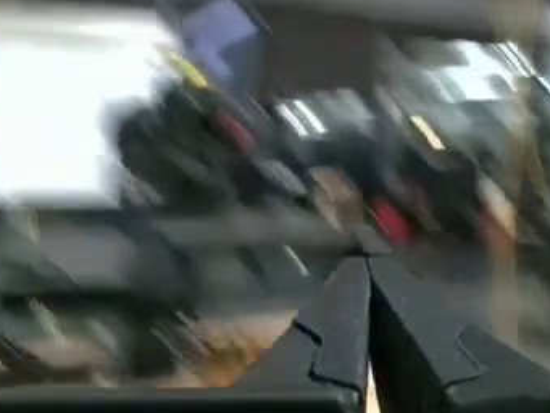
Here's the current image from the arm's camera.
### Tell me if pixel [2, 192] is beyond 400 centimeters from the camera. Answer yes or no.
no

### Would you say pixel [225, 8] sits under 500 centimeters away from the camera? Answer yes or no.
yes

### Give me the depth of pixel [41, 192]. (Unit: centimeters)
Close to 309.2 centimeters.

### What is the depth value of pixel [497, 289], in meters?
That's 3.649 meters.

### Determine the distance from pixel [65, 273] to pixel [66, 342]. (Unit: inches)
Just about 9.6 inches.

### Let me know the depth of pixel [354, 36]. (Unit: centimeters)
Roughly 351.7 centimeters from the viewpoint.

